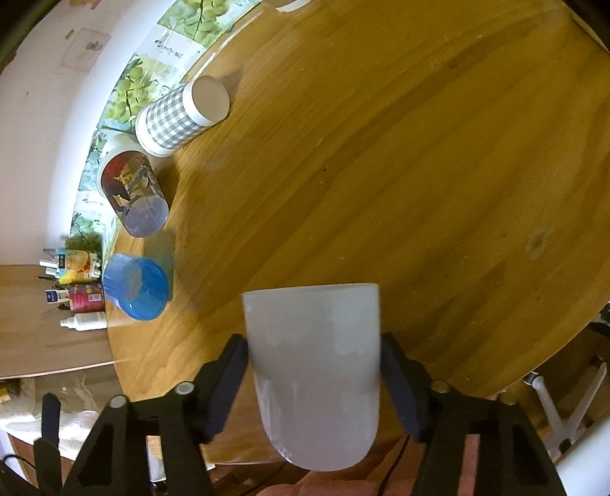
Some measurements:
Roughly how far is the frosted white cup located at (x=315, y=368) from the wooden table located at (x=409, y=150) in the actual scene? Answer in inches. Leave out the unit. -> 4.7
Tell me the distance from the viewpoint to the wooden table located at (x=409, y=150). Answer in inches. Leave out the unit. -> 4.8
Is the frosted white cup located at (x=315, y=368) less than 2 inches away from where the picture was taken? True or false? -> false
which of the spot at (x=372, y=236) and the spot at (x=255, y=319) does the camera see from farther away -> spot at (x=372, y=236)
